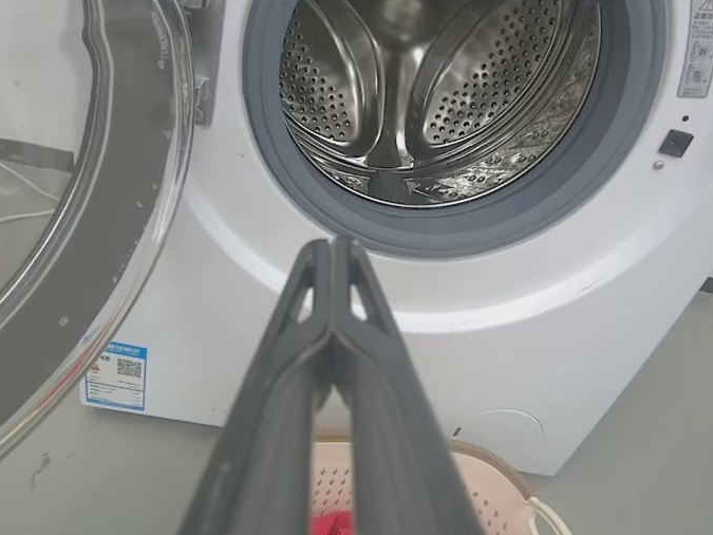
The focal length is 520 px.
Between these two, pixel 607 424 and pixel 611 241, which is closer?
pixel 611 241

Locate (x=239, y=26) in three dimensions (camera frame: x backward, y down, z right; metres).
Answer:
(-0.394, -0.190, -0.093)

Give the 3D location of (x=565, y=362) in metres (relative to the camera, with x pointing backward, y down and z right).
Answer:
(-0.584, 0.103, 0.228)

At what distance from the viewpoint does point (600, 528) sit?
2.326 ft

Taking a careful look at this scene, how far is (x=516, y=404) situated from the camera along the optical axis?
2.051 feet

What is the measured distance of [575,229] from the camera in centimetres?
50.7

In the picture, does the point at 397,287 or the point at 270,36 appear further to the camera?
the point at 397,287

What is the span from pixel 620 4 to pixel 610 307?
0.949 ft

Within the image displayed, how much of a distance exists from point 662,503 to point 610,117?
1.969 ft

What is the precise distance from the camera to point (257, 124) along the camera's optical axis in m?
0.440

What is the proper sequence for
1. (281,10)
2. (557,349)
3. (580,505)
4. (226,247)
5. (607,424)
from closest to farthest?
(281,10)
(226,247)
(557,349)
(580,505)
(607,424)

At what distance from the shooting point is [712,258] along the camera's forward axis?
0.502 metres

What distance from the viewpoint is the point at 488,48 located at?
0.760 metres

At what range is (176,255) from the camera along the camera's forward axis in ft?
1.618

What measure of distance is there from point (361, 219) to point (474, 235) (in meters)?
0.111

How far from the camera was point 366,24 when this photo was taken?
739 mm

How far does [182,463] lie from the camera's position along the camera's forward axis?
630mm

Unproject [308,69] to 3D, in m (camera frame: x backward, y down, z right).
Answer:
(-0.766, -0.300, -0.073)

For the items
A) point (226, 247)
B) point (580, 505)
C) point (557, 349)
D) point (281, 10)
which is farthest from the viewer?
point (580, 505)

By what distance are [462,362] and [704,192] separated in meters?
0.285

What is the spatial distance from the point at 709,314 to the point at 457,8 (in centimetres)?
94.8

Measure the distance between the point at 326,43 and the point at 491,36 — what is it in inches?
9.63
